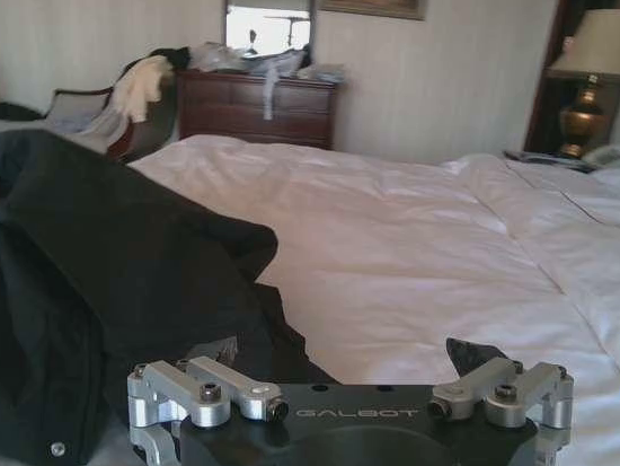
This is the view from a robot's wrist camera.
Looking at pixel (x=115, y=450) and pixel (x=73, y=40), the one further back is pixel (x=73, y=40).
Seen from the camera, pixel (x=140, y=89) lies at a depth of 299.0cm.
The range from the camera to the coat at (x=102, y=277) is 38.2cm.
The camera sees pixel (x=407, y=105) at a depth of 364.7cm.
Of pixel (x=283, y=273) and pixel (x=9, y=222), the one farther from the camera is pixel (x=283, y=273).
